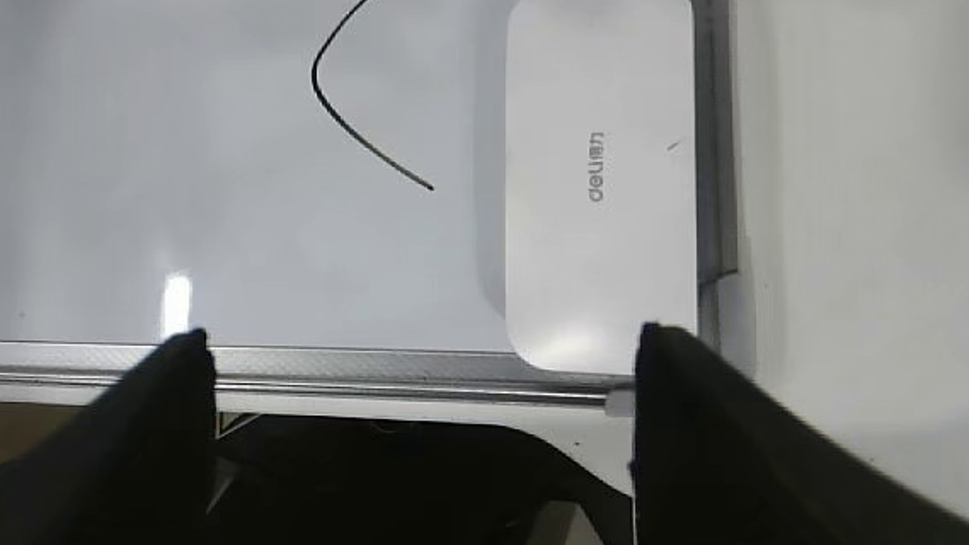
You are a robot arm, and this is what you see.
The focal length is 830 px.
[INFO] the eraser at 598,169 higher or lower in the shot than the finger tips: higher
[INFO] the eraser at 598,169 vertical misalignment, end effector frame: down: 0.03 meters
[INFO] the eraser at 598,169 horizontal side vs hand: right
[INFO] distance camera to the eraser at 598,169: 0.27 meters
